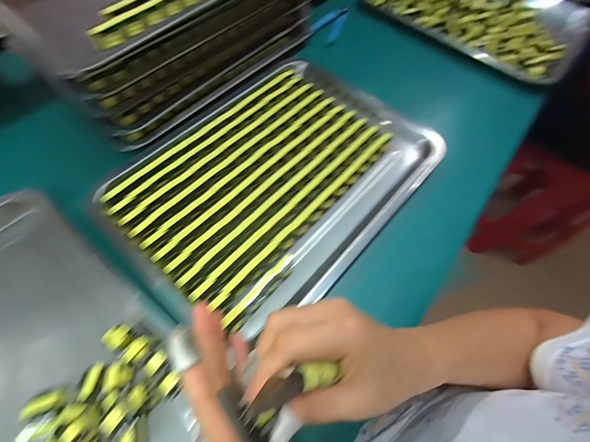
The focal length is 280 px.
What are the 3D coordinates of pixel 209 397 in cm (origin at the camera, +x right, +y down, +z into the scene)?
(-4.9, 10.1, 16.2)

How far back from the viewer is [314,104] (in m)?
0.42

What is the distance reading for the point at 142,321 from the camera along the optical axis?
0.877 ft

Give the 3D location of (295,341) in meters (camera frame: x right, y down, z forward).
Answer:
(0.000, 0.074, 0.172)

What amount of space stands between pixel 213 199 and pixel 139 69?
18.2 cm

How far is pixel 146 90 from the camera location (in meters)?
0.37

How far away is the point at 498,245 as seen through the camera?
121.5 cm

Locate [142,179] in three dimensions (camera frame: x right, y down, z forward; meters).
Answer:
(-0.186, -0.050, 0.344)

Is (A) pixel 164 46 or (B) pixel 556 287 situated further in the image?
(B) pixel 556 287

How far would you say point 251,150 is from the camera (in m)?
0.37

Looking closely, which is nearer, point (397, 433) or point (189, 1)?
point (397, 433)

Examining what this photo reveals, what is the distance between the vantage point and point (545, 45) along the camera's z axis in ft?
1.57

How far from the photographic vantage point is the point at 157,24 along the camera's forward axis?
0.30 meters

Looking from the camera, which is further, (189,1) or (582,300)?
(582,300)

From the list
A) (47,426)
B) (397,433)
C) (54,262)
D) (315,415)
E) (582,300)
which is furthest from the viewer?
(582,300)

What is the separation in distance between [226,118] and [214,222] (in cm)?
15.9

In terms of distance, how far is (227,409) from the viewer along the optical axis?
0.16 meters

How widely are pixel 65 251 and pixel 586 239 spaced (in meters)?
1.46

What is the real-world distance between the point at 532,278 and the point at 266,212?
1.34 meters

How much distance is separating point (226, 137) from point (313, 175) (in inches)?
5.06

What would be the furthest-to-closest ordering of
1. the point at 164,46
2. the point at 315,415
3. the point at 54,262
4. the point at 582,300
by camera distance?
the point at 582,300
the point at 164,46
the point at 54,262
the point at 315,415

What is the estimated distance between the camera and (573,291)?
114.9 centimetres

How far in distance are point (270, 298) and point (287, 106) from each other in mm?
275
